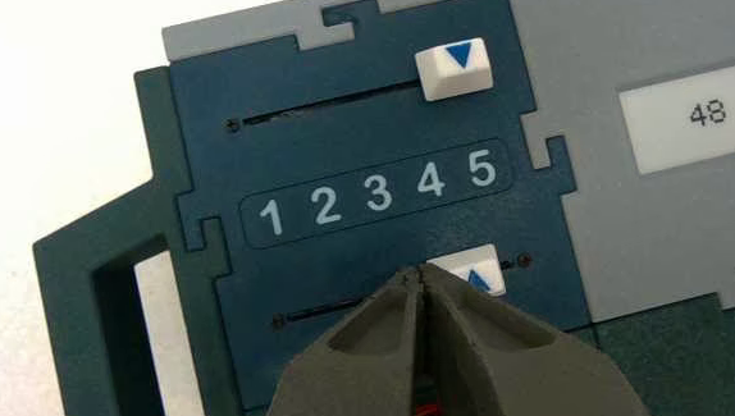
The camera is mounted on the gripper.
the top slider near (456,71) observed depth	14 cm
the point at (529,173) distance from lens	16 cm
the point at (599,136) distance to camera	16 cm
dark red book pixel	can't see any dark red book
